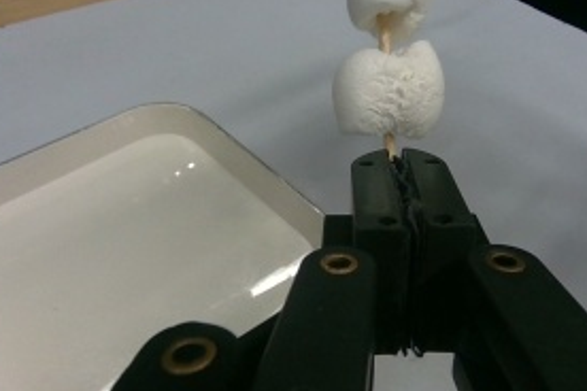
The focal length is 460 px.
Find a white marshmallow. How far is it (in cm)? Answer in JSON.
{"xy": [386, 83], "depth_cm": 9.7}
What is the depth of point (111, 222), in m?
0.228
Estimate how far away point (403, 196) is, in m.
0.089
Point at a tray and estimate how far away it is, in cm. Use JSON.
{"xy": [132, 232], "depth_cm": 22.6}
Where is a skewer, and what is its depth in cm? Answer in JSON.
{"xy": [386, 30], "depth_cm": 11.0}
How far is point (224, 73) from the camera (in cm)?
32.3
